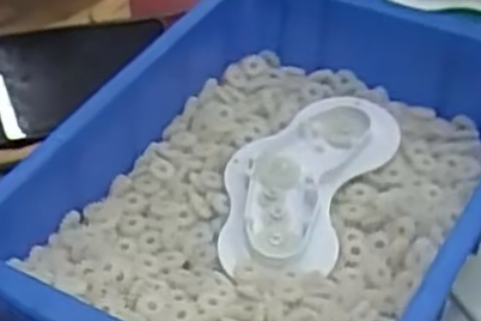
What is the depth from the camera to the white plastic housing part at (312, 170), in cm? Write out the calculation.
Opposite edges: (328, 98), (231, 276)
Actual span parallel to the image plane ~ 11.3 cm
Span in pixels = sqrt((328 - 231)**2 + (276 - 98)**2) = 203 px
Focal length ~ 880 px
Distance from the camera = focal length * actual span / span in pixels = 880 * 11.3 / 203 = 49.0 cm
